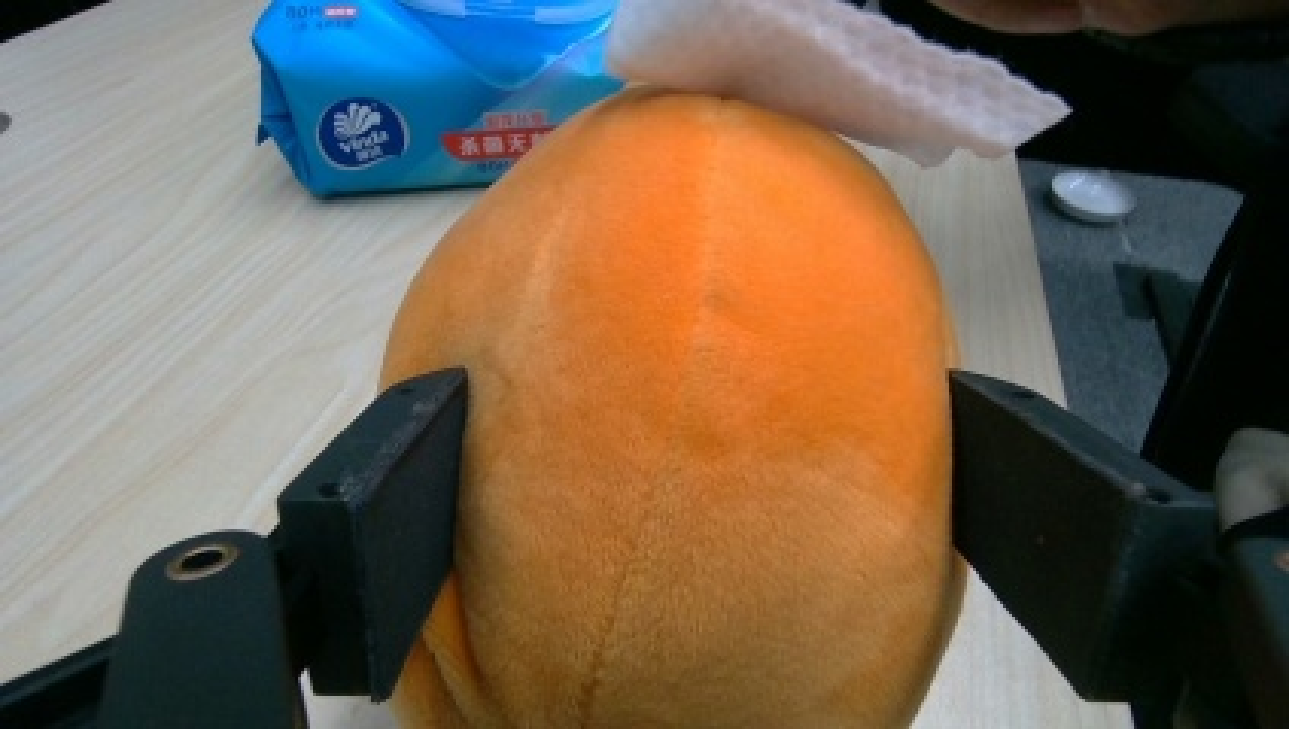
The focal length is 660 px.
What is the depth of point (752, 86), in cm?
9.3
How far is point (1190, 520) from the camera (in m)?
0.062
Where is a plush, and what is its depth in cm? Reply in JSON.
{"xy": [679, 296], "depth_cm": 7.6}
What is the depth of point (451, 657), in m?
0.080
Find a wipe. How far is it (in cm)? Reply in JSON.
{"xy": [807, 56], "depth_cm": 8.7}
